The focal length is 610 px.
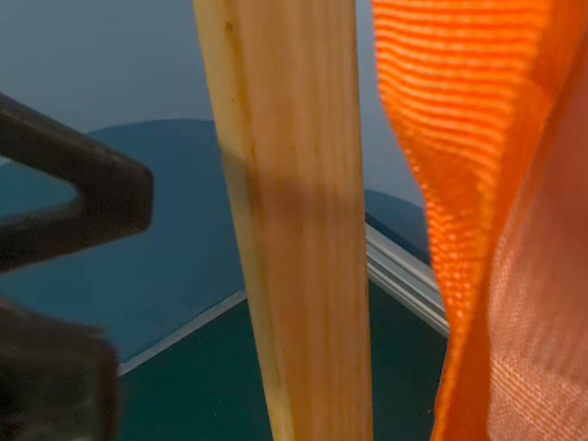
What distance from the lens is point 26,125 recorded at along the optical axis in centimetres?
12.2

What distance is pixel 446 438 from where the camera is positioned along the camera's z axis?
8.7 cm

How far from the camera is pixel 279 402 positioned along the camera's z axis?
245 mm

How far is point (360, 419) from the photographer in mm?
272

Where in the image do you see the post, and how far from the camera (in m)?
(278, 74), 0.170 m

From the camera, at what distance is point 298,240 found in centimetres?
20.5

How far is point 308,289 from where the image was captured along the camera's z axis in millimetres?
218

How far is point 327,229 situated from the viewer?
21.0 centimetres

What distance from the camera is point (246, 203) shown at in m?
0.191
